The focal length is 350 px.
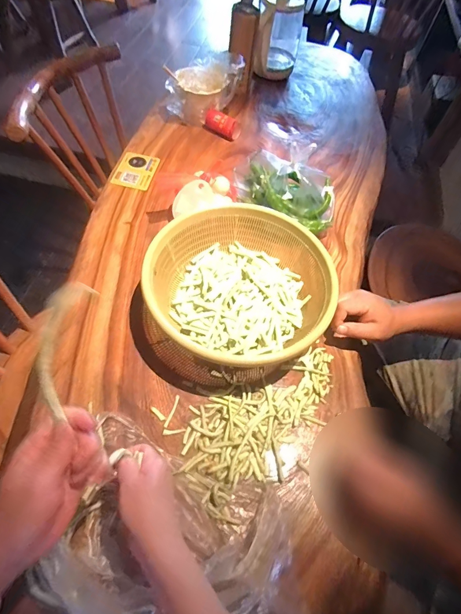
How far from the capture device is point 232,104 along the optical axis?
3.499 feet

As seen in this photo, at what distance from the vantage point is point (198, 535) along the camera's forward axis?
47.1 centimetres

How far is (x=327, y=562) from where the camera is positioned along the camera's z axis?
1.560 ft

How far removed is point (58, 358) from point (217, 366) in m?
0.265

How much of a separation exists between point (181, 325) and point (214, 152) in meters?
0.560

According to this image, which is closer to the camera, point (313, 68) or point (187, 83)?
point (187, 83)

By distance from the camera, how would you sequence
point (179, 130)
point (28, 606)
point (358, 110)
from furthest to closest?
point (358, 110)
point (179, 130)
point (28, 606)

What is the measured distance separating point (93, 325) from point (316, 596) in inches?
20.70

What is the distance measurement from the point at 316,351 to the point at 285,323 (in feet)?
0.262

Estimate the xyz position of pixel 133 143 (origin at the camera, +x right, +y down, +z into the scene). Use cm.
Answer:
(-26.0, -43.8, 92.2)

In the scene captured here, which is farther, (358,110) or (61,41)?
(61,41)

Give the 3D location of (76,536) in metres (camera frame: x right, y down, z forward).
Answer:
(-0.205, 0.304, 0.472)

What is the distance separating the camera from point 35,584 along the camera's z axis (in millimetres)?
411

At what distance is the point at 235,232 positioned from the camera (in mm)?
697

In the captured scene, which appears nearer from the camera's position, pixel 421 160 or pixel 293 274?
pixel 293 274

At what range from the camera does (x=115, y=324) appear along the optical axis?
63.8 centimetres

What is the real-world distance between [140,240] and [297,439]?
0.505 meters

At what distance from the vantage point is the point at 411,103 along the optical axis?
207.0 cm

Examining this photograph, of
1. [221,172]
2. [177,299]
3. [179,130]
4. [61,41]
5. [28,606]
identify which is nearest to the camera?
[28,606]

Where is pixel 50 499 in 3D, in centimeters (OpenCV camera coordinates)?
(-14.0, 14.9, 27.6)

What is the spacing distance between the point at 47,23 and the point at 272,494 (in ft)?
8.762

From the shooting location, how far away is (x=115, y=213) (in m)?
0.778

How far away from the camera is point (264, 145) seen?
97.3 cm
